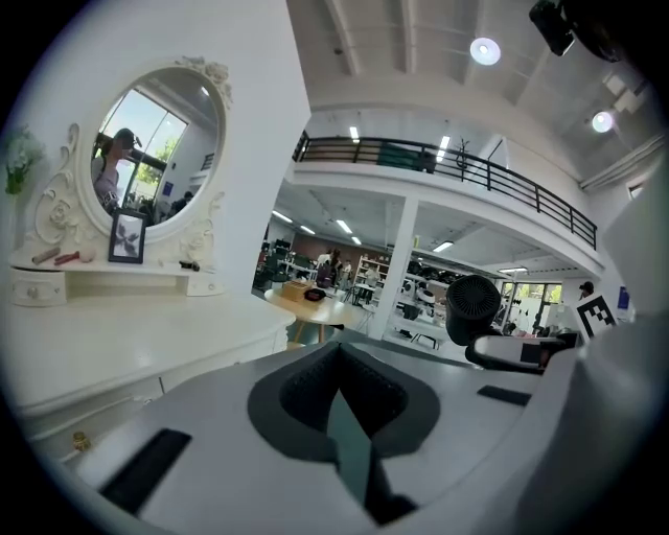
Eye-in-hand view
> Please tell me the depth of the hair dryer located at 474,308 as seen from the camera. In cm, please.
15.5 centimetres.
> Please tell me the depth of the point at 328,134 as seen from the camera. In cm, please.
348.7 centimetres.
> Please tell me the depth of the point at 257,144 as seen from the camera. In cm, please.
63.0 centimetres.
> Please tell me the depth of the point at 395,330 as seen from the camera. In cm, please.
299.3 centimetres.
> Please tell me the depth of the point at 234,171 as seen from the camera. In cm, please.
58.0 centimetres.
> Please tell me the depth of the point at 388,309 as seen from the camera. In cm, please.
238.6 centimetres.
